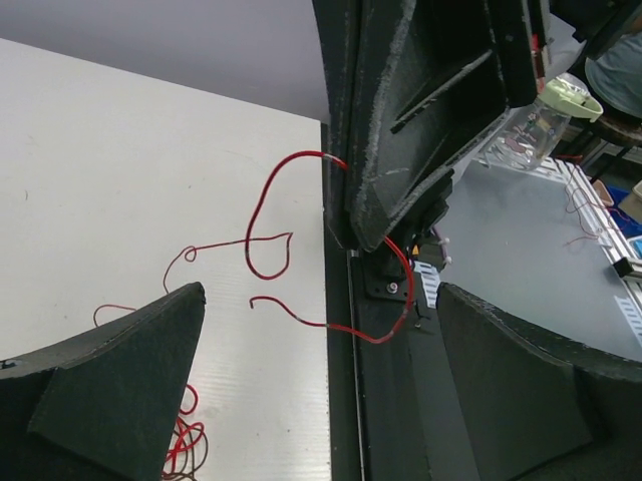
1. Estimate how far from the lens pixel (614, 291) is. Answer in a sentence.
The camera is separated from pixel (614, 291) by 65.8 cm.
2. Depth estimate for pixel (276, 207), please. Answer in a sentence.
From the lens, pixel (276, 207) is about 53.6 cm away.
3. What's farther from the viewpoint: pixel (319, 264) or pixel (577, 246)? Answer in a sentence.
Depth comparison of pixel (319, 264) and pixel (577, 246): the farther is pixel (577, 246).
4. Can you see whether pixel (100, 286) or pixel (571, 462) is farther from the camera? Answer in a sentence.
As for pixel (100, 286) and pixel (571, 462), the farther away is pixel (100, 286).
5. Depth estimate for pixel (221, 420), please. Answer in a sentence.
Pixel (221, 420) sits 35.7 cm from the camera.
